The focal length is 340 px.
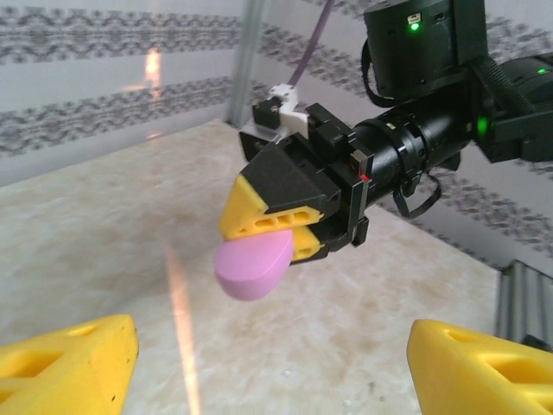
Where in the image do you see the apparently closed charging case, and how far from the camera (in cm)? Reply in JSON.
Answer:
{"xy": [253, 268], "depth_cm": 19.9}

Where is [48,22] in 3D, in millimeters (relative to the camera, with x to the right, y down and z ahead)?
(-308, -261, 467)

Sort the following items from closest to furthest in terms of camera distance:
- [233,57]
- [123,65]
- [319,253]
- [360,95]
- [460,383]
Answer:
[460,383] < [319,253] < [123,65] < [360,95] < [233,57]

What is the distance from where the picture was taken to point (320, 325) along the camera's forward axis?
0.444 metres

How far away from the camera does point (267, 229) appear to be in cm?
21.4

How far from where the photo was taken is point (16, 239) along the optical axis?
0.436 meters

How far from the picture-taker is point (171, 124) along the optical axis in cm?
75.7

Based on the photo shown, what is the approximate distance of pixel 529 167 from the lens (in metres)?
0.608

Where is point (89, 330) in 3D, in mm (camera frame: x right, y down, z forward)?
(-43, 29, 80)

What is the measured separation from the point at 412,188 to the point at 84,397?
0.756 ft

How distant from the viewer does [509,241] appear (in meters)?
0.674

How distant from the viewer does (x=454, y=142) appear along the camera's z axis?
0.251m

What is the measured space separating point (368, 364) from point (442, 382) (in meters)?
0.384

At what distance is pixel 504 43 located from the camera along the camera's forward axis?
554 mm

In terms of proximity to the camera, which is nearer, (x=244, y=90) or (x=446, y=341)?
(x=446, y=341)

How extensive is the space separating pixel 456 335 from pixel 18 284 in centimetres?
45.9

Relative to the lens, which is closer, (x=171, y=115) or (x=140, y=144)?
(x=140, y=144)

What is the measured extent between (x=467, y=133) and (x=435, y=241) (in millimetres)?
466
